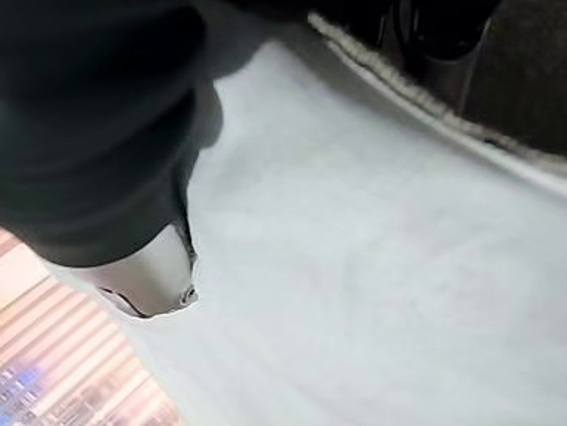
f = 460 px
Tell me the distance between the camera and the point at (99, 50).
[1] 8 cm
[2] 4 cm

[1]

What's the range from the camera to the point at (49, 2)?
[1] 4 cm
[2] 16 cm
[3] 2 cm
[4] 8 cm

[4]

What's the camera's distance to the point at (36, 2)?
[1] 8 cm
[2] 16 cm

[1]

i need the depth for the point at (27, 196)
[1] 18 cm
[2] 36 cm
[3] 9 cm
[4] 73 cm

[3]

Quick one: depth of the point at (47, 136)?
[1] 5 cm
[2] 14 cm
[3] 8 cm

[3]

Quick one: depth of the point at (59, 39)?
[1] 2 cm
[2] 8 cm
[3] 4 cm
[4] 14 cm

[2]

Determine the distance from the point at (22, 124) to the point at (49, 2).
[1] 1 cm
[2] 2 cm

[2]

Are the camera and the point at (22, 124) less than 3.4 cm apart?
[1] Yes
[2] No

[2]

